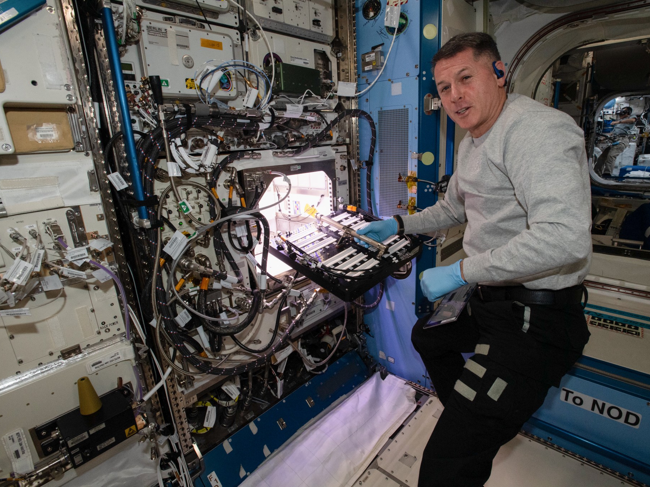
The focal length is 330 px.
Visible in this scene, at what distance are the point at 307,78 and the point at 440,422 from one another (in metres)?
2.63

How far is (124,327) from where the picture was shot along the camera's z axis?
2.08 m

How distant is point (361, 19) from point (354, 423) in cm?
365

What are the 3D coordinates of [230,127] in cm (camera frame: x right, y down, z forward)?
(-64, -79, 229)

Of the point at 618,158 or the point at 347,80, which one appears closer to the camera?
the point at 347,80

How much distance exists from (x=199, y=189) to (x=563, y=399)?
324 cm

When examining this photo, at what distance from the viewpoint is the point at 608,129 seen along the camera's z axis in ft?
16.8

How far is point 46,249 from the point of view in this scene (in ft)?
5.70

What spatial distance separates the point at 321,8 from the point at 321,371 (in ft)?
11.0

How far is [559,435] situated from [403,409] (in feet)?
4.15

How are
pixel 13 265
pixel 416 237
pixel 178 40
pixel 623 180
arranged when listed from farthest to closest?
pixel 623 180, pixel 416 237, pixel 178 40, pixel 13 265

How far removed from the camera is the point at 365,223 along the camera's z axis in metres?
2.89

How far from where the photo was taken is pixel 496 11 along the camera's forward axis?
3.25m

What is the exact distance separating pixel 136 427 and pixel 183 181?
154 cm

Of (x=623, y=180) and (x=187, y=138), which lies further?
(x=623, y=180)

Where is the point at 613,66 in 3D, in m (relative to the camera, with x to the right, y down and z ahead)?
(4.32, -2.64, 4.75)

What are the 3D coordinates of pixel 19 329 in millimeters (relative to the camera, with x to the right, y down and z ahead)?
(-1524, 430, 1738)

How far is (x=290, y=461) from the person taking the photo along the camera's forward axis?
2700mm

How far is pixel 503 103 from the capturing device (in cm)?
179

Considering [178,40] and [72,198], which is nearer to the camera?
[72,198]

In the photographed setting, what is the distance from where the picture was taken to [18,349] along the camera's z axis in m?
1.75

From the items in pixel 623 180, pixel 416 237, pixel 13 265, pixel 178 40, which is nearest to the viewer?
pixel 13 265

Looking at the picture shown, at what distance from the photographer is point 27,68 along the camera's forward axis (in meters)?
1.56
